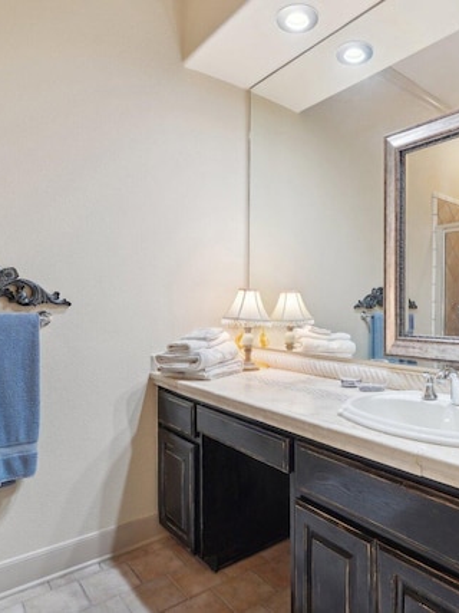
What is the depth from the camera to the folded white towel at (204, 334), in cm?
214.1
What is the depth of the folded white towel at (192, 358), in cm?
200.8
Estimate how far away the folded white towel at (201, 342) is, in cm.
205.6
